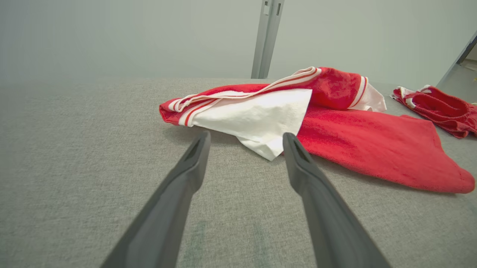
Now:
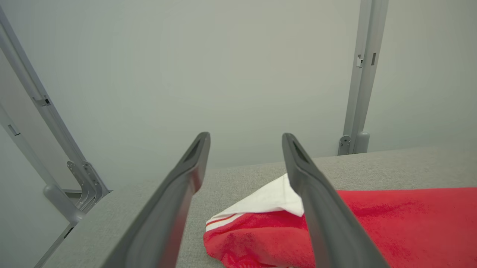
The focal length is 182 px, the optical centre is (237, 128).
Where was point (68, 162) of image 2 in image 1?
out of view
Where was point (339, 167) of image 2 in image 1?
[220, 79]
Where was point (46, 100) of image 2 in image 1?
out of view
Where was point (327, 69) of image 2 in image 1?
[237, 10]
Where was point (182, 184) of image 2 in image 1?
on the gripper
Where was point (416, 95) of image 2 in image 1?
[307, 50]
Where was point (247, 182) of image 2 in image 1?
[136, 80]
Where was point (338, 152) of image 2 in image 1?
hidden
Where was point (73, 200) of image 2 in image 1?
out of view
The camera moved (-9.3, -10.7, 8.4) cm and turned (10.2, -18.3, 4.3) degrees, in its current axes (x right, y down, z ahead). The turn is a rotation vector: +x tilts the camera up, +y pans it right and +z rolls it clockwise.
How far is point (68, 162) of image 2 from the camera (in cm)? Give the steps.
Same point in image 1: out of view, so can't triangulate
Depth by eye: about 69.0 cm
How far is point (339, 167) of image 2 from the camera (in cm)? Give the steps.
Same point in image 1: (220, 79)
Lens distortion: small
With the camera's turn undone = (220, 79) rotated by (-10.2, 18.3, -4.3) degrees = (276, 111)
Shift in x = 276 - 339 = -63 px
Pixels from centre = 276 - 237 = 39 px
Depth = (focal length * move right - pixels from centre * move ahead) / shift = (182 * (-9.3) - 39 * 8.4) / (-63) = (-1692.6 - 327.6) / (-63) = -2020.2 / (-63) = 32.1 cm
